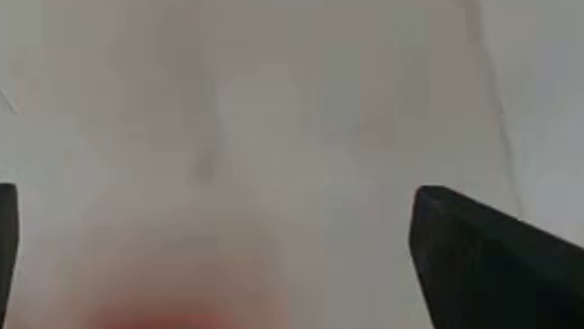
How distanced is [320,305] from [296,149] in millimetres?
34

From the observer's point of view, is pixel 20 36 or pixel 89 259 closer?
pixel 20 36

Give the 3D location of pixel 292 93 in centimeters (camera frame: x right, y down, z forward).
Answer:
(0.0, -1.2, 12.2)

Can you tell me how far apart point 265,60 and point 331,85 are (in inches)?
0.47

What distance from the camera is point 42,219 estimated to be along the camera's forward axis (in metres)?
0.129

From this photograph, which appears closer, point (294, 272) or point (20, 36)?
point (20, 36)

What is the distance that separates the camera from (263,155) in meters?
0.127

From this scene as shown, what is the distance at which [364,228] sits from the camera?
13.7 centimetres

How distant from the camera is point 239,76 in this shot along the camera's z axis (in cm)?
12.0

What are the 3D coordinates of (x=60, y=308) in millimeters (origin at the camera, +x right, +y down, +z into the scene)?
(-45, 28, 139)

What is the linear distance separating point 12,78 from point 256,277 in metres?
0.059

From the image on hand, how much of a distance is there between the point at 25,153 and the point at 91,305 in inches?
1.38

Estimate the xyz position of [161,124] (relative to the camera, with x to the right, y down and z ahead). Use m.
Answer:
(-0.022, -0.007, 0.122)

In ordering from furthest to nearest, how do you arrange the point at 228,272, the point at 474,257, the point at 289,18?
the point at 228,272 → the point at 289,18 → the point at 474,257

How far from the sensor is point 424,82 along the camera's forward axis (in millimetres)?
124

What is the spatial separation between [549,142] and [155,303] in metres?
0.077

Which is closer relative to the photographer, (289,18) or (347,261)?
(289,18)

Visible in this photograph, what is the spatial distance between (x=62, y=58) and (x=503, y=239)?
2.79 inches

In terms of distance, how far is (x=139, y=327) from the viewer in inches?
5.62

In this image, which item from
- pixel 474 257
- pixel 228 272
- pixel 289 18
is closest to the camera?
pixel 474 257

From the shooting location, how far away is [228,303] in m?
0.142

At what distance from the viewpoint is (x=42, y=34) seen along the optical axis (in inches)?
4.40

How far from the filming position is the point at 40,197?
0.127 metres
